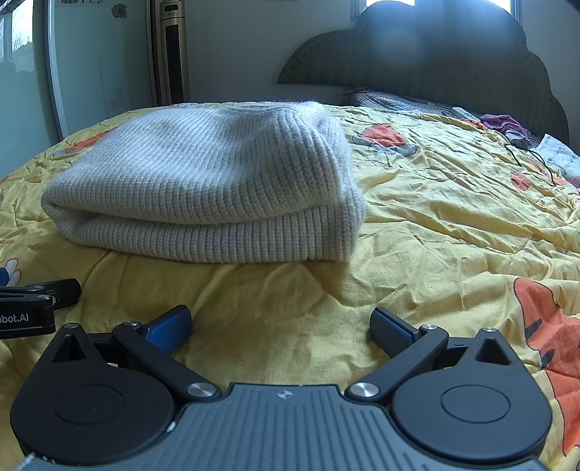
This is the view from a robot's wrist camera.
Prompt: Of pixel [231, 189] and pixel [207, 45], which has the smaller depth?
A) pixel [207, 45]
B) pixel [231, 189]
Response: B

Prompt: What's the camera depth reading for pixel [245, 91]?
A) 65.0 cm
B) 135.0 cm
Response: B

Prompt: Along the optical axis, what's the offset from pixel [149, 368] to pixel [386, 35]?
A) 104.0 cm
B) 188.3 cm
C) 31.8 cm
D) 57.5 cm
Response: A

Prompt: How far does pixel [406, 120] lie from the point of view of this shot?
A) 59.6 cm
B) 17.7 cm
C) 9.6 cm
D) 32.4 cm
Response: A

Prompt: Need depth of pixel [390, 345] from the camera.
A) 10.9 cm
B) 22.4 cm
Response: A

